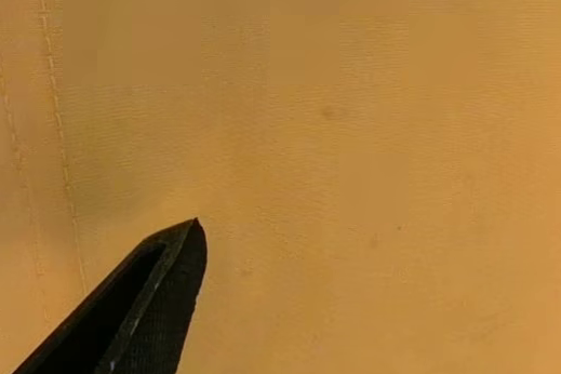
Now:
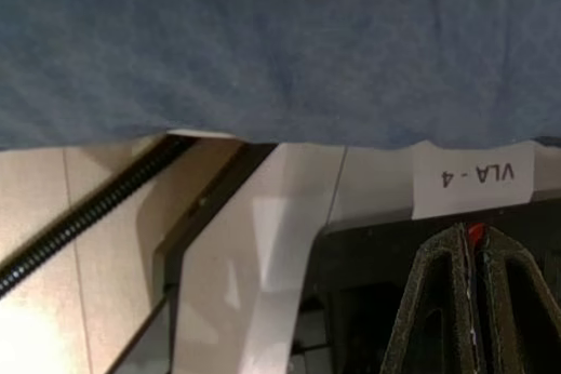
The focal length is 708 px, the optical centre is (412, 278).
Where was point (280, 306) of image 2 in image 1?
out of view
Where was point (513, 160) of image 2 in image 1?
hidden
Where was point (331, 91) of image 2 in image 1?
out of view
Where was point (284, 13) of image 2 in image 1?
out of view
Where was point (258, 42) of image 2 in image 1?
out of view
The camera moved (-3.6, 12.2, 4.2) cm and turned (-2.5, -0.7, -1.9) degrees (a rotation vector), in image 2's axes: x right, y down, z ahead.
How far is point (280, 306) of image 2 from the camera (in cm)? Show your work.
Same point in image 1: out of view, so can't triangulate
Depth by eye ≈ 50.9 cm
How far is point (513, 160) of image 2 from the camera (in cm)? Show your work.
Same point in image 1: hidden, so can't triangulate
Depth by eye ≈ 53.7 cm
